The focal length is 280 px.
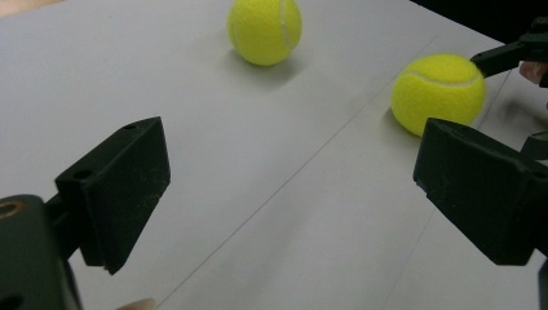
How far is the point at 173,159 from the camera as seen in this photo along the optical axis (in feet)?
0.64

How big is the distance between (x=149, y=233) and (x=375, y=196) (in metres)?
0.15

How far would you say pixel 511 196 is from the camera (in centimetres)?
6.5

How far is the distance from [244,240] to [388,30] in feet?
1.05

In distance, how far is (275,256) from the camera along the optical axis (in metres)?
0.17

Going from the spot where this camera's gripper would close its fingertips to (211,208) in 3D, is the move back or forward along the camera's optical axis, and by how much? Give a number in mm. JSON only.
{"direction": "forward", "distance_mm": 72}

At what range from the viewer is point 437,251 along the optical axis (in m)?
0.19

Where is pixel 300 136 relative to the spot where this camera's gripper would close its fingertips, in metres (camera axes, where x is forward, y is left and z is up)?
(0.119, -0.017, 0.011)

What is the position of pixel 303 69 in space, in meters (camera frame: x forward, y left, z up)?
(0.278, -0.029, 0.086)

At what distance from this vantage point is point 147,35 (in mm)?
274

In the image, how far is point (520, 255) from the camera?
0.07 meters

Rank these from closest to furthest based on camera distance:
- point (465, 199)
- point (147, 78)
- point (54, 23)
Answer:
point (465, 199) < point (147, 78) < point (54, 23)

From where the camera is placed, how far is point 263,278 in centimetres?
16.0

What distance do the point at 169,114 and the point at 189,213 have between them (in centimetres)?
8.6

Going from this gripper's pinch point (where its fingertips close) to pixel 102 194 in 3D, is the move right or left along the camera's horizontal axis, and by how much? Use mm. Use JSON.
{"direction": "left", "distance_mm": 44}

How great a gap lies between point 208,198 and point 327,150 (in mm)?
99

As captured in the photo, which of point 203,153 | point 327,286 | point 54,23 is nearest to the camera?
point 327,286

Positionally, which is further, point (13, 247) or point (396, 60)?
point (396, 60)

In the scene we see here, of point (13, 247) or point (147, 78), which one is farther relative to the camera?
point (147, 78)

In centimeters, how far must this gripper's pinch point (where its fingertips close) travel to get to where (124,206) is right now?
5.9

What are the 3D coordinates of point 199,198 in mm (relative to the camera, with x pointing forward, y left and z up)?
(182, 48, -28)

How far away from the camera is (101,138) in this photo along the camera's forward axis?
7.77 inches

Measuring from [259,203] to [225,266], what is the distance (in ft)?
0.15

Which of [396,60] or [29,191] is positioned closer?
[29,191]

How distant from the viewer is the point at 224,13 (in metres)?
0.32

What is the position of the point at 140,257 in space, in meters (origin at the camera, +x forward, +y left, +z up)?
(0.156, 0.075, -0.057)

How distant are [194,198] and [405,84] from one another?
0.18 m
